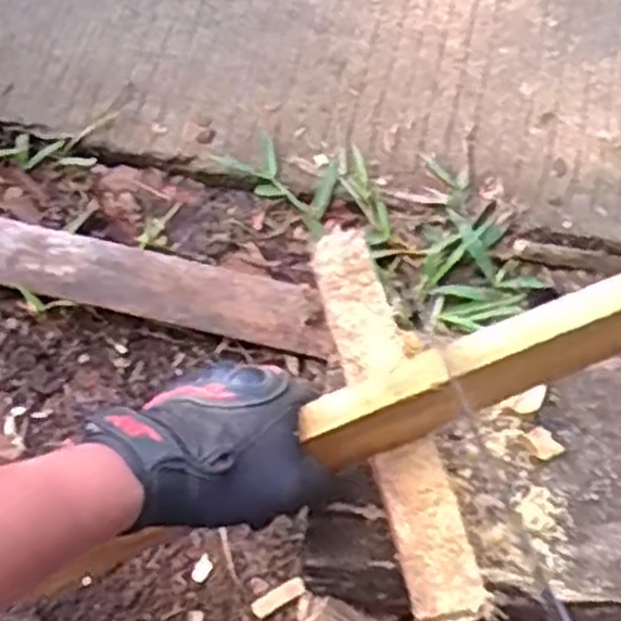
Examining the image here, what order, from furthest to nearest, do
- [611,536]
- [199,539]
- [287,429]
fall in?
[199,539]
[611,536]
[287,429]

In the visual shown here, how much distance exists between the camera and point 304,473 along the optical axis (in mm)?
503

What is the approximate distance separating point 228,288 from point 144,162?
165 mm

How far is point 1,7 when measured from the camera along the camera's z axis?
0.899 metres

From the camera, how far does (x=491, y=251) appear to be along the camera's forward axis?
0.794m

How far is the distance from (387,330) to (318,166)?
0.930 ft

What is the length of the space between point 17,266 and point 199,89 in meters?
0.253

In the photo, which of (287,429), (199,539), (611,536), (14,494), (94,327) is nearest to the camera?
(14,494)

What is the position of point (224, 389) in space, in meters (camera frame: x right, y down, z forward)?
(-0.049, 0.044, 0.494)

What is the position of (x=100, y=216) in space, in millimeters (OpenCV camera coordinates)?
(-205, -92, 839)

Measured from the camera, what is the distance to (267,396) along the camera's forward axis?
0.493 metres

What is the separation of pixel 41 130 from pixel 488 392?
0.543m

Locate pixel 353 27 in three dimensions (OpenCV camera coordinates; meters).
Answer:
(0.045, -0.295, 0.885)

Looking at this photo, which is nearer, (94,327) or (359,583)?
(359,583)

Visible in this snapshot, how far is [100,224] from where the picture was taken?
0.840 m

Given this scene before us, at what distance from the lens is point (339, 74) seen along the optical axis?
86.5 centimetres

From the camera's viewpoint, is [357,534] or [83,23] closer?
[357,534]

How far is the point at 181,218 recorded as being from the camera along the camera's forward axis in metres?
0.848

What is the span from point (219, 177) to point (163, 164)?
0.198 ft

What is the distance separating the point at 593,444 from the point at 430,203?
302 mm

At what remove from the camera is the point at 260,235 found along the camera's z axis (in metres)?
0.844

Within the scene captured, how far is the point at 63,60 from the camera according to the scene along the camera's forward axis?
0.867 m

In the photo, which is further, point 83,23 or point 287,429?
point 83,23
